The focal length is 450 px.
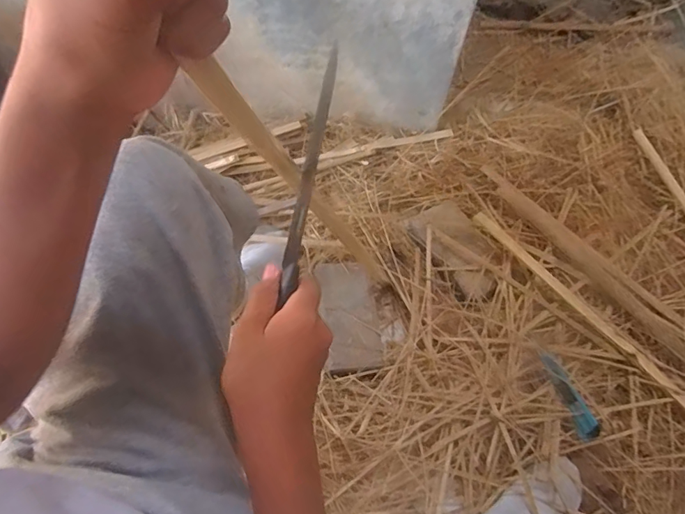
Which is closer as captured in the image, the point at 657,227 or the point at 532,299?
the point at 532,299

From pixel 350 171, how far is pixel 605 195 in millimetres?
517

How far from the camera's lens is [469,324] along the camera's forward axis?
2.657 feet

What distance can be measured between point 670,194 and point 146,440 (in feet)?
3.48

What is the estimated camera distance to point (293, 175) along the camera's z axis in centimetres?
36.9

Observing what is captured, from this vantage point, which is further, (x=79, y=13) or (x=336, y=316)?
(x=336, y=316)

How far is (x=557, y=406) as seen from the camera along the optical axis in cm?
71.8

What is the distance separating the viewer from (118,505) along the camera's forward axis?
0.32 meters

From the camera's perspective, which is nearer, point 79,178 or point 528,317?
point 79,178

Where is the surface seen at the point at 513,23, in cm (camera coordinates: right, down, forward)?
(48.1, -65.9, 134.7)

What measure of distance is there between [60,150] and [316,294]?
197 millimetres

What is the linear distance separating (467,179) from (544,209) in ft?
0.53

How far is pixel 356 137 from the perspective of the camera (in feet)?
3.45

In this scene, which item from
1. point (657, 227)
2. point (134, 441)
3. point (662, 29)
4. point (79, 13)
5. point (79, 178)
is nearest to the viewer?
point (79, 13)

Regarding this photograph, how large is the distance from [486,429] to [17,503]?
2.031ft

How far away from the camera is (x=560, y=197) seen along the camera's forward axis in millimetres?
945

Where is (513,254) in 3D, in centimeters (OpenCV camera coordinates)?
(31.5, -0.2, 85.4)

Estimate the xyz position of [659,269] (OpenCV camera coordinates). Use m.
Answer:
(0.586, 0.026, 0.868)

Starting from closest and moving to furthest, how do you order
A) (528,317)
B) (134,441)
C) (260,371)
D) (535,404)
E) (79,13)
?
(79,13) < (260,371) < (134,441) < (535,404) < (528,317)

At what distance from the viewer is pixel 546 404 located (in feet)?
2.36

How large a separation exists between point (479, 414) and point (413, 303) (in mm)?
221

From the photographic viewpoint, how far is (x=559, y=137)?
101.9 centimetres

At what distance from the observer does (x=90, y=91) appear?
0.700 ft
